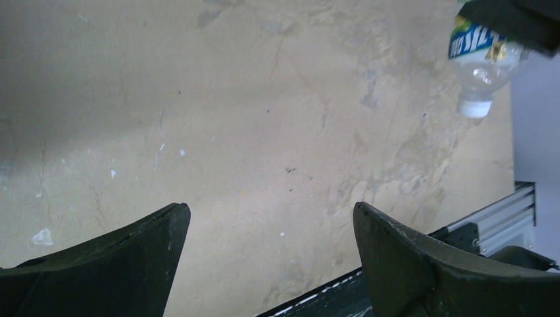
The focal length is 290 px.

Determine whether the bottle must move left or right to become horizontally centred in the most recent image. Left.
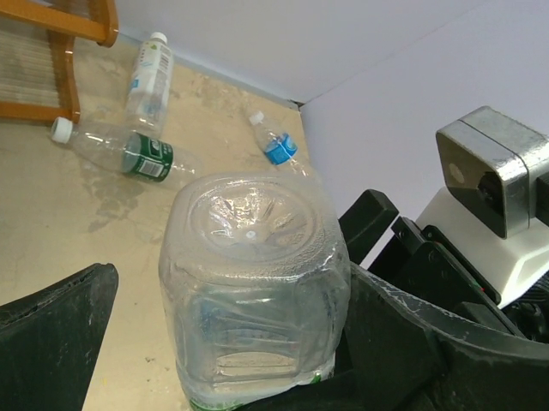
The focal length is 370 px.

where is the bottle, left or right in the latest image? Left.
